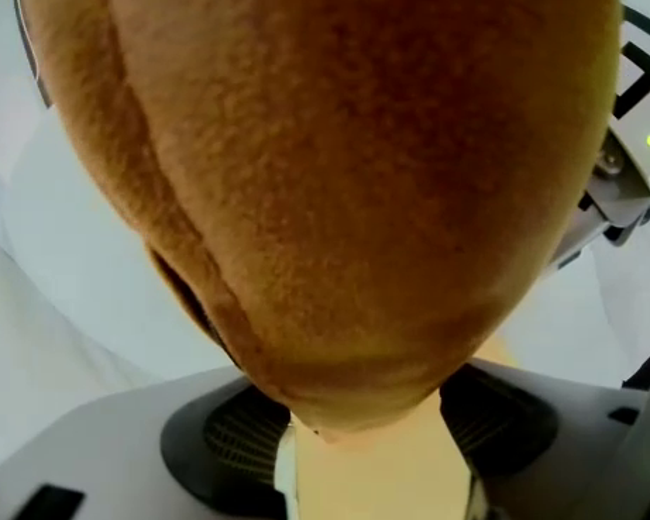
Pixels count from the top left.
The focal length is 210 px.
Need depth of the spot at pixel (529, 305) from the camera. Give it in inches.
8.2 in
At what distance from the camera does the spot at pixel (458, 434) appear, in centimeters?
5.9 cm
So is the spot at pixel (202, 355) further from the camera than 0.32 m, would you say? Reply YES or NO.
NO
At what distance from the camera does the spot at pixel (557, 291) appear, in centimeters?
19.8 cm
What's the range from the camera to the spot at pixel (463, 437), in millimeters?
56 mm
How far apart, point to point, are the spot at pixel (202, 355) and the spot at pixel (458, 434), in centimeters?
22.4 cm
